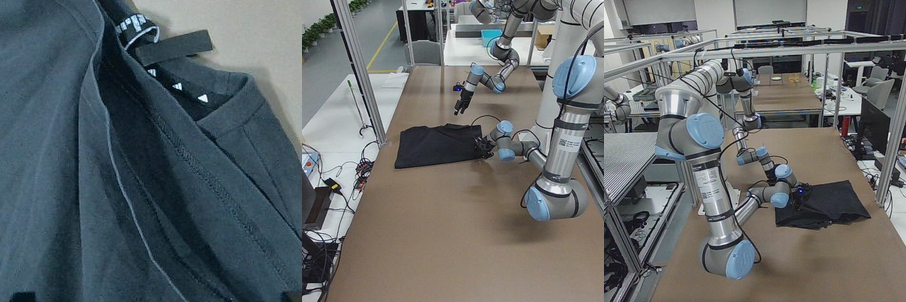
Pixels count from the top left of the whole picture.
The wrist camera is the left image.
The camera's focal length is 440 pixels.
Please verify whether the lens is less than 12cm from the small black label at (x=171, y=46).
Nope
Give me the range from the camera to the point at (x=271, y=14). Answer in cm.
27.0cm
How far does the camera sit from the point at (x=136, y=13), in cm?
29.5cm
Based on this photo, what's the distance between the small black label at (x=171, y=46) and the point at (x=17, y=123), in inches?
5.3in
